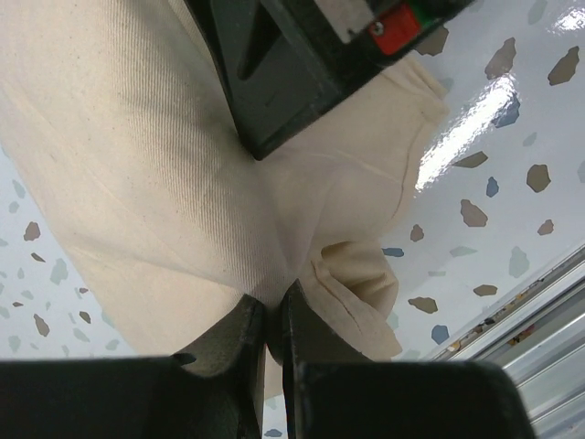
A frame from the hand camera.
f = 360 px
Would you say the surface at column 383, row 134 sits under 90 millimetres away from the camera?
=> No.
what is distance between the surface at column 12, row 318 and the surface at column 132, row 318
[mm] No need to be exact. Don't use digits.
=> Two hundred nine millimetres.
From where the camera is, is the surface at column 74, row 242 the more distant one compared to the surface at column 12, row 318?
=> No.
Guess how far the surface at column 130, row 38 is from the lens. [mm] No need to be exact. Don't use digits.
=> One hundred four millimetres.
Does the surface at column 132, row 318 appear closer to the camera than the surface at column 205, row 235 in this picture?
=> No.
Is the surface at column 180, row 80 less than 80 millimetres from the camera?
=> No.
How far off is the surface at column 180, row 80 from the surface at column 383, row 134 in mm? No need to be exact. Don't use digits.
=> One hundred thirteen millimetres.
